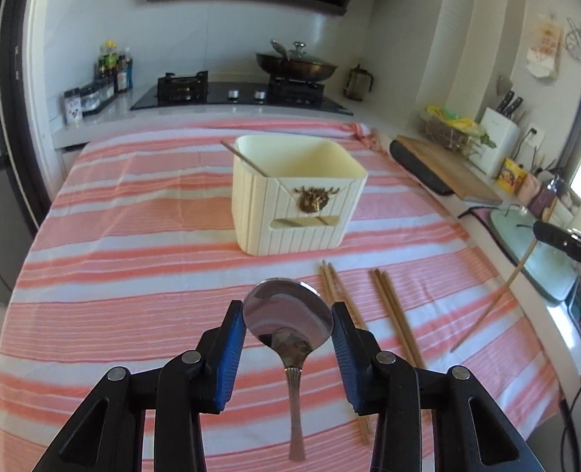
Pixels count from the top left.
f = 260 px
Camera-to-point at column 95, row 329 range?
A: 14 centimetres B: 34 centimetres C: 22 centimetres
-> C
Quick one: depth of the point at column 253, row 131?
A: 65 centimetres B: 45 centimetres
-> A
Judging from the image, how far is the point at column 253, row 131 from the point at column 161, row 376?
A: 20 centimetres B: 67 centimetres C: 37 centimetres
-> B
